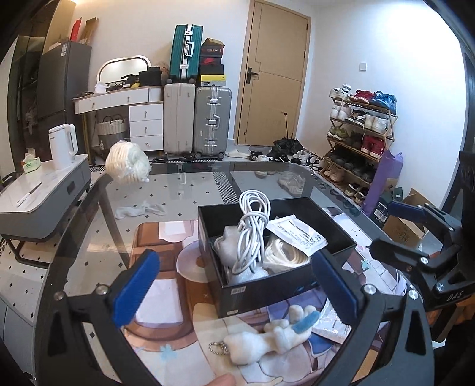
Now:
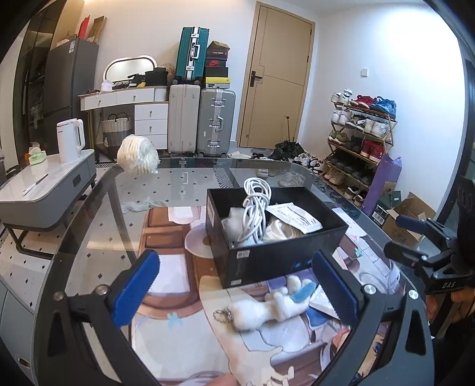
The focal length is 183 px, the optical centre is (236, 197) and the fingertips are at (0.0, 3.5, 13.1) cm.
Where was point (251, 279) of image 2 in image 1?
[250, 307]
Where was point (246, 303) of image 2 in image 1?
[243, 337]
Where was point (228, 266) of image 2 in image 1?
[223, 299]
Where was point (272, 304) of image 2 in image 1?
[271, 338]
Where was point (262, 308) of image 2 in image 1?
[261, 341]
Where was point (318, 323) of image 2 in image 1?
[321, 350]
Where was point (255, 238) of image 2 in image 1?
[252, 268]
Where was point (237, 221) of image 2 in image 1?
[232, 245]
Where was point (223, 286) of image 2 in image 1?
[219, 315]
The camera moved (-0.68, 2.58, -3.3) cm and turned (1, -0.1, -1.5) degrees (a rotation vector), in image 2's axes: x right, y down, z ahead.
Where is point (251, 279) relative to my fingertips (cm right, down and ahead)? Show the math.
Same point in image 1: (250, 307)
Lens distortion: too large to triangulate
Depth ~ 20.6 cm
Right of the camera ~ 1.9 cm
Down from the camera ~ 10.1 cm
Offset = (right, down, depth) - fingertips = (1.9, 10.1, 20.6) - (0.0, 3.5, 13.1) = (1.9, 6.6, 7.5) cm
Between the fingers? no
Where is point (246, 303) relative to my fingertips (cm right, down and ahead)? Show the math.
Same point in image 1: (243, 337)
Lens distortion: too large to triangulate
Depth ~ 16.6 cm
Right of the camera ~ 1.0 cm
Down from the camera ~ 11.1 cm
Offset = (right, down, depth) - fingertips = (1.0, 11.1, 16.6) - (0.0, 3.5, 13.1) = (1.0, 7.6, 3.5) cm
Between the fingers? no
